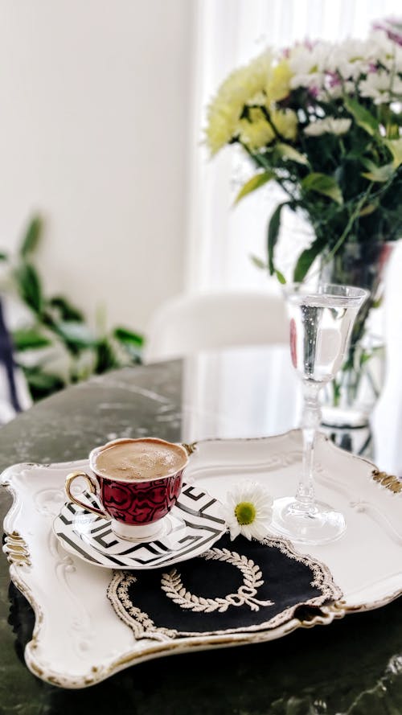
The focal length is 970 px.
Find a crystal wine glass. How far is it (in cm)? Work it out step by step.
Position in the image: (315, 370)
Opposite edges: (303, 541), (325, 283)
Apparent span = sqrt((325 - 303)**2 + (541 - 283)**2) = 259 px
Real span ~ 17.8 cm
Distance = focal length * real span / apparent span = 970 * 17.8 / 259 = 66.7 cm
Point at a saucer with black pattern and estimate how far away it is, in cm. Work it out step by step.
Position in the image: (135, 555)
Opposite edges: (59, 540), (225, 526)
Apparent span = sqrt((225 - 59)**2 + (540 - 526)**2) = 167 px
Real span ~ 10.4 cm
Distance = focal length * real span / apparent span = 970 * 10.4 / 167 = 60.4 cm
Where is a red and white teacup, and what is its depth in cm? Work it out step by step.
Position in the image: (134, 483)
Opposite edges: (86, 509), (186, 453)
Apparent span = sqrt((186 - 86)**2 + (509 - 453)**2) = 115 px
Real span ~ 7.2 cm
Distance = focal length * real span / apparent span = 970 * 7.2 / 115 = 60.7 cm
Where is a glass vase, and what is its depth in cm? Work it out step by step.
Position in the image: (362, 348)
Opposite edges: (350, 449), (363, 244)
Apparent span = sqrt((363 - 350)**2 + (449 - 244)**2) = 205 px
Real span ~ 18.9 cm
Distance = focal length * real span / apparent span = 970 * 18.9 / 205 = 89.4 cm
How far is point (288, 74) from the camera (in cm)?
79.5
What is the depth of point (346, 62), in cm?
77.5
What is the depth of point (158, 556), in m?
0.588
